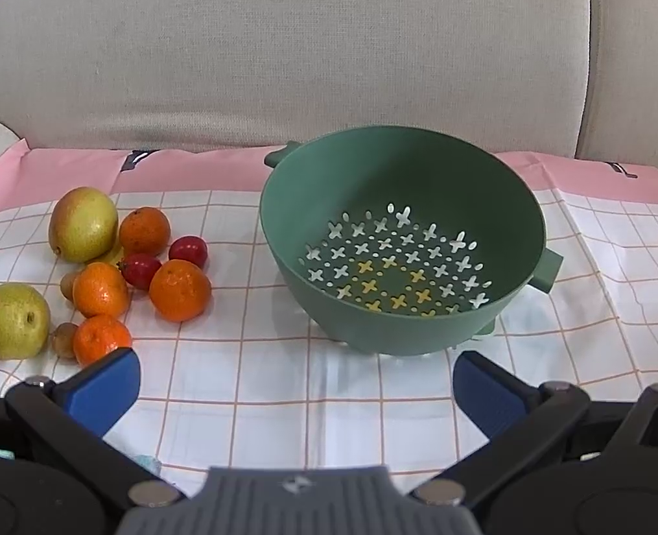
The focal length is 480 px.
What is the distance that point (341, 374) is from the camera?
325 millimetres

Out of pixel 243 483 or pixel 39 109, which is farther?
pixel 39 109

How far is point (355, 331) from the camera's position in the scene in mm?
296

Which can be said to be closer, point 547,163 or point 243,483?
point 243,483

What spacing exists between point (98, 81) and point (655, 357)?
0.638m

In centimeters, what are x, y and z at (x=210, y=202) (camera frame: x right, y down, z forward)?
(-11.1, -6.1, 44.6)

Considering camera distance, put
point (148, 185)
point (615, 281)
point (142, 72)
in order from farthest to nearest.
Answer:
point (142, 72), point (148, 185), point (615, 281)

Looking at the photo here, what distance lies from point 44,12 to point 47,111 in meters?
0.130

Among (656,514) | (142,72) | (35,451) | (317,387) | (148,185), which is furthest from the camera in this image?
(142,72)

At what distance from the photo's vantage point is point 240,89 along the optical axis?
0.517m

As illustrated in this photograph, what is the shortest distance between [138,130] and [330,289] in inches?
13.18

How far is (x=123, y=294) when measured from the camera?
348 millimetres

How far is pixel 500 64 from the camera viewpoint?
50.3 cm

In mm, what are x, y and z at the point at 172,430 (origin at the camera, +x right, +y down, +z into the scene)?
(-103, 110, 300)

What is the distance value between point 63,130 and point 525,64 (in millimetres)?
576

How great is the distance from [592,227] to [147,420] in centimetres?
42.1

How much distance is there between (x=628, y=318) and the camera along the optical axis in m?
0.347

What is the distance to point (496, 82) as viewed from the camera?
0.512 m

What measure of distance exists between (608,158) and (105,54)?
64.6 cm

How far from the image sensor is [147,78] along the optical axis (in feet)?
1.665

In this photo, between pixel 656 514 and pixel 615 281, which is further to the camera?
pixel 615 281

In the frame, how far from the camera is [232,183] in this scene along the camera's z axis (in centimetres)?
46.7

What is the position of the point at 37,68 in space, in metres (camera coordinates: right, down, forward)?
(-0.364, -0.247, 0.495)
